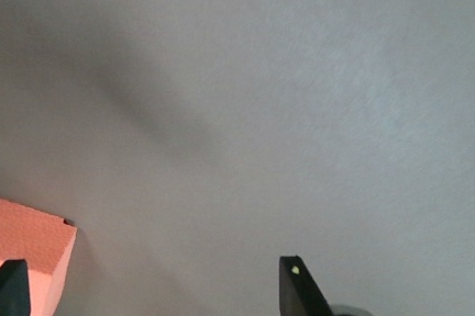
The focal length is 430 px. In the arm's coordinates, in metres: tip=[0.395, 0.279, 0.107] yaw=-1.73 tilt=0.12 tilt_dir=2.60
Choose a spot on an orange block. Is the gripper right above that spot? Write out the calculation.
Orange block: pixel (12, 232)
Where the gripper would land: (171, 161)
Error right in the picture ≈ -0.096 m
Error up in the picture ≈ -0.034 m
Picture right, in the arm's axes = (cos(yaw), sin(yaw)) = (cos(-1.73), sin(-1.73)) = (-0.159, -0.987)
Picture up, in the arm's axes = (-sin(yaw), cos(yaw)) = (0.987, -0.159)
Move = error right × picture right + error up × picture up = -0.096 × (-0.159, -0.987) + (-0.034) × (0.987, -0.159) = (-0.018, 0.100) m
New position = tip + move = (0.395, 0.279) + (-0.018, 0.100) = (0.377, 0.379) m
Distance to move = √((-0.018)² + 0.100²) = 0.102 m
Lined up (within 0.02 m)? 0.102 ≥ 0.02, so no
